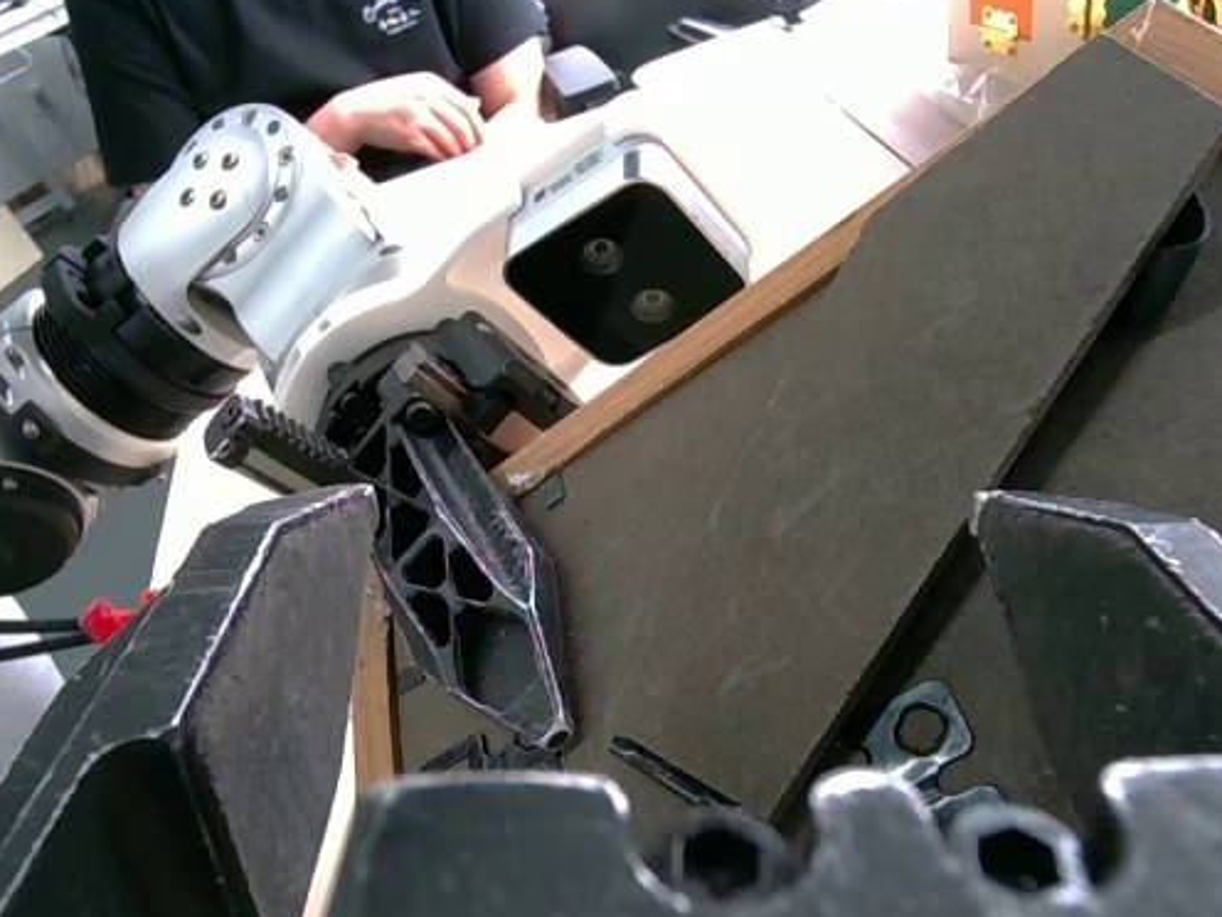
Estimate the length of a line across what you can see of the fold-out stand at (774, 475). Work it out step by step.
Actual size ~ 13.0 cm
Edge pixels: (594, 744), (1038, 84)
Size in the image = sqrt((1038 - 594)**2 + (744 - 84)**2) = 795 px
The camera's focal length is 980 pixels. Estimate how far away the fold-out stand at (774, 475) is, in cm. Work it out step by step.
Distance from the camera = focal length * actual size / size in the image = 980 * 13.0 / 795 = 16.0 cm
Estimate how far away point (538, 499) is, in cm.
18.7
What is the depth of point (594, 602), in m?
0.164
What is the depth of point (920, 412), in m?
0.141
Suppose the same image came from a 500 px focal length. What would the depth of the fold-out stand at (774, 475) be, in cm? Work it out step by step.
Distance from the camera = focal length * actual size / size in the image = 500 * 13.0 / 795 = 8.2 cm
